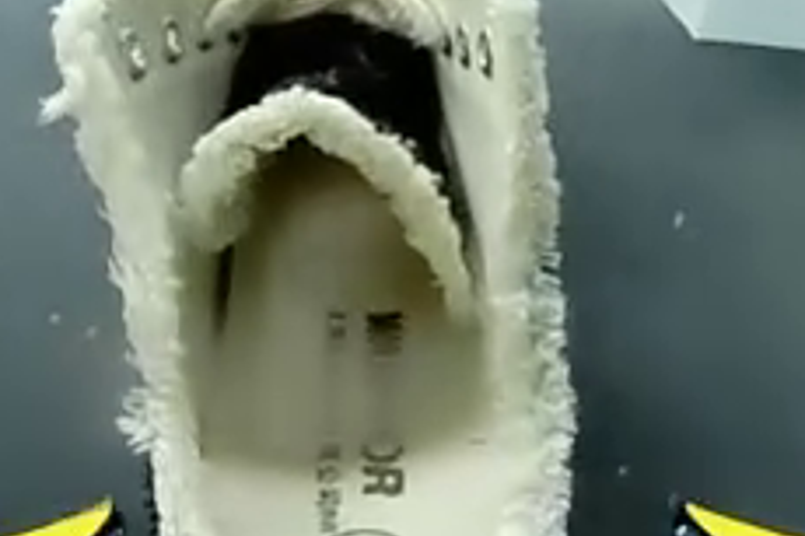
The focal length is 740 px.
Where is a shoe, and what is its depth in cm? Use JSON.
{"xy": [306, 334], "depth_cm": 16.4}
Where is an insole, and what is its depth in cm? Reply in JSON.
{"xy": [351, 481], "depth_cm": 14.2}
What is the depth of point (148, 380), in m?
0.120
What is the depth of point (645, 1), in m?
0.372
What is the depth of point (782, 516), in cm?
16.4
